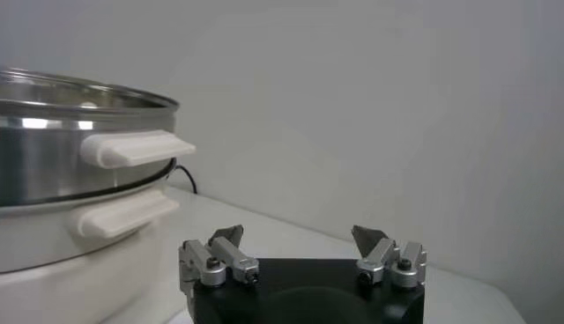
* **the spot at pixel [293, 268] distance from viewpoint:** 16cm
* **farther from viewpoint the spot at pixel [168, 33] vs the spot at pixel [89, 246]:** The spot at pixel [168, 33]
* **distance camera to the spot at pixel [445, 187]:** 50cm
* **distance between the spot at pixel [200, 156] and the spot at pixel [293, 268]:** 52cm
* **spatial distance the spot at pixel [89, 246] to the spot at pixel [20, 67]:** 80cm
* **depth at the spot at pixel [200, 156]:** 64cm
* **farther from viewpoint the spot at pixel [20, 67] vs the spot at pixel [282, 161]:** The spot at pixel [20, 67]
